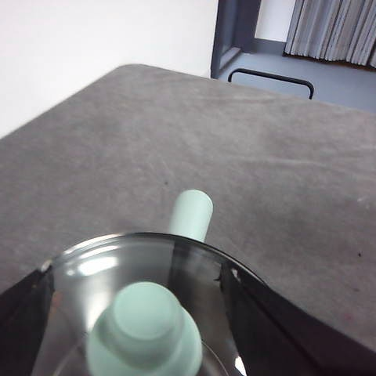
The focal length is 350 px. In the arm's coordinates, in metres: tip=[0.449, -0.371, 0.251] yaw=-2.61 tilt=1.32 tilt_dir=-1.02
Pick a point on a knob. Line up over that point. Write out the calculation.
Knob: pixel (145, 327)
Where the gripper would land: (145, 325)
Error right in the image ≈ -0.001 m
Error up in the image ≈ -0.001 m
Image right, in the arm's axes = (cos(yaw), sin(yaw)) = (cos(-2.61), sin(-2.61)) = (-0.862, -0.507)
Image up, in the arm's axes = (-sin(yaw), cos(yaw)) = (0.507, -0.862)
Move = error right · image right + error up · image up = -0.001 · (-0.862, -0.507) + (-0.001) · (0.507, -0.862) = (0.000, 0.001) m
New position = tip + move = (0.449, -0.371) + (0.000, 0.001) = (0.449, -0.370) m
Distance to move = √(0.000² + 0.001²) = 0.001 m
Lined up before the move (within 0.02 m)? 0.001 < 0.02, so yes
